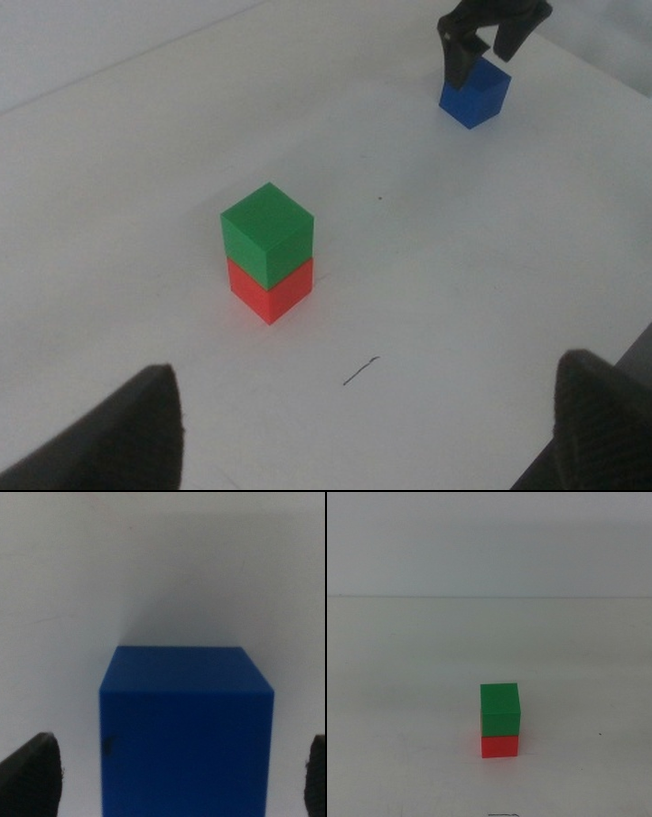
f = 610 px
Question: Depth reading at the cube @ <476, 92>?
Answer: 65.0 cm

Question: I need to know if the spot at pixel <515, 293> is closer than 40 cm to the camera. Yes or no?
Answer: no

Question: Who is nearer to the camera, the spot at pixel <391, 135> or the spot at pixel <413, 325>?
Answer: the spot at pixel <413, 325>

Question: How far back from the lens is the spot at pixel <506, 233>?
Answer: 58.9 cm

Question: So how far away from us is the spot at pixel <155, 342> in this picture?
Answer: 52.3 cm

